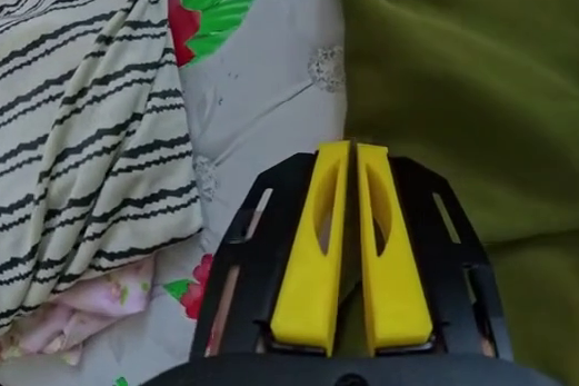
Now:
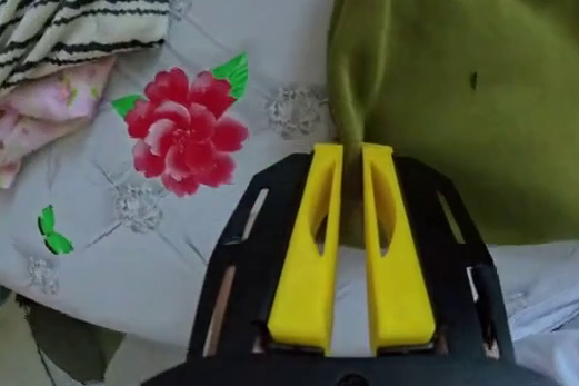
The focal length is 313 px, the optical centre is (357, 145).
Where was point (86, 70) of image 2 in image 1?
[131, 268]
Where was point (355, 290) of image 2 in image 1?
out of view
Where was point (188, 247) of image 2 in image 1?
out of view
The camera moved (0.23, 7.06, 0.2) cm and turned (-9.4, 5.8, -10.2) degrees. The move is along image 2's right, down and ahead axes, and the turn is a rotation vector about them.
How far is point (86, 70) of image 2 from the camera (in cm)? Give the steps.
In image 1: (131, 268)
Lens distortion: too large to triangulate
Depth ≈ 14.9 cm
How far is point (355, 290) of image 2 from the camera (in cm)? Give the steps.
In image 1: out of view, so can't triangulate
Depth ≈ 20.7 cm
